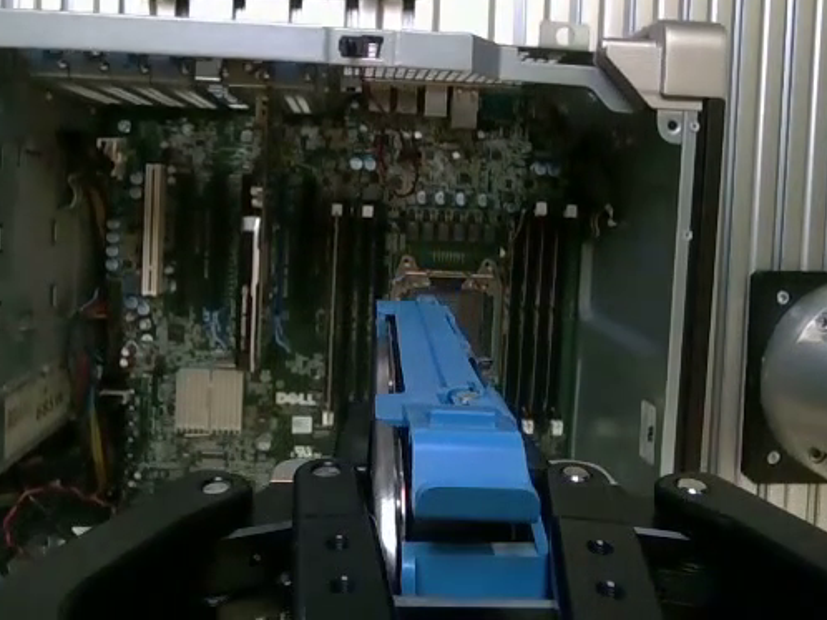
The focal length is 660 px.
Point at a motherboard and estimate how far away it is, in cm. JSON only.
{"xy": [263, 225], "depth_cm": 38.1}
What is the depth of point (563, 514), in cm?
10.0
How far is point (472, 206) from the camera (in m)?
0.452
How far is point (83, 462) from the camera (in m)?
0.390
